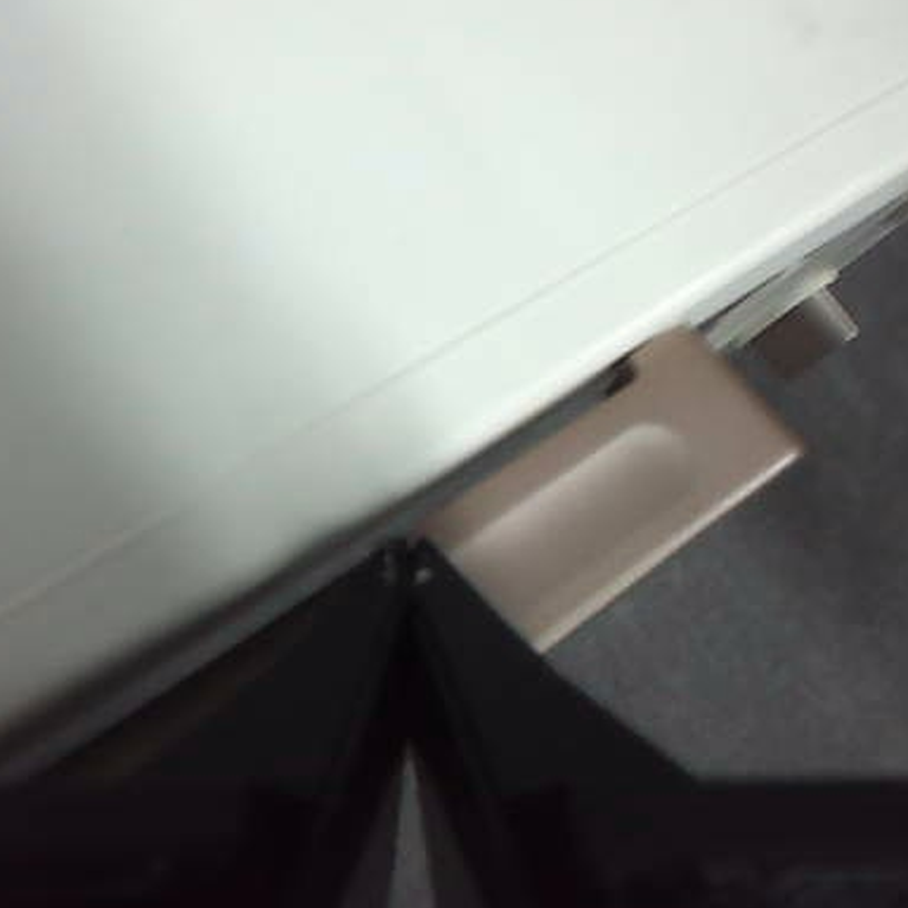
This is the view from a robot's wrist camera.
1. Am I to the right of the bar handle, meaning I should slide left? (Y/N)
N
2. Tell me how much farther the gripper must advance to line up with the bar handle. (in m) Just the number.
0.030
